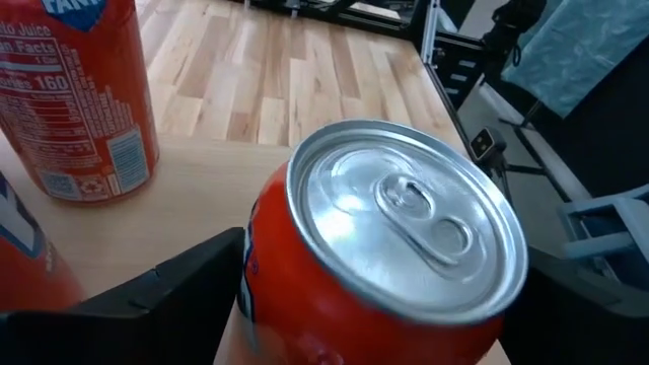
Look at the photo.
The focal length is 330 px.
Question: From the wrist camera view, how far is the red can seen at (39, 284) from the fingertips? Measure in inches.
Answer: 4.0 inches

